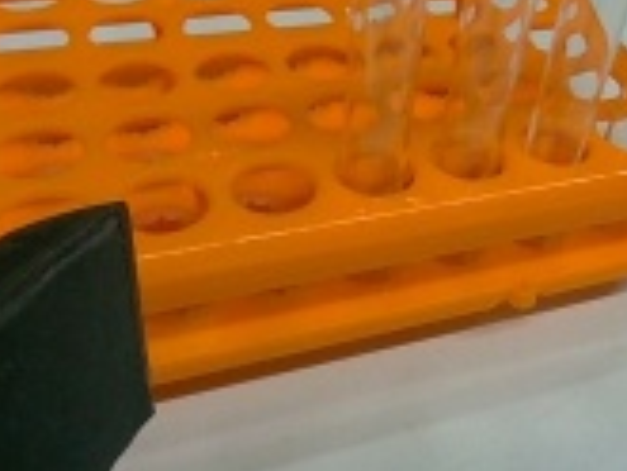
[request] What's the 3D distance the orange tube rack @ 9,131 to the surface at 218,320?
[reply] 6.2 centimetres
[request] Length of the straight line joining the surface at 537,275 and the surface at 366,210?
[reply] 5.2 centimetres
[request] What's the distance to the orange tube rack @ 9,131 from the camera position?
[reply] 19.2 centimetres
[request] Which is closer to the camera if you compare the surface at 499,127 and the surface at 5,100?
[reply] the surface at 499,127
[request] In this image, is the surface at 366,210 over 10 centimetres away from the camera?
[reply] yep
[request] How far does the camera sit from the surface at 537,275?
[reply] 19.8 centimetres
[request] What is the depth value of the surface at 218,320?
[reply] 18.4 centimetres
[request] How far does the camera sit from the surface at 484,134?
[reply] 17.6 centimetres
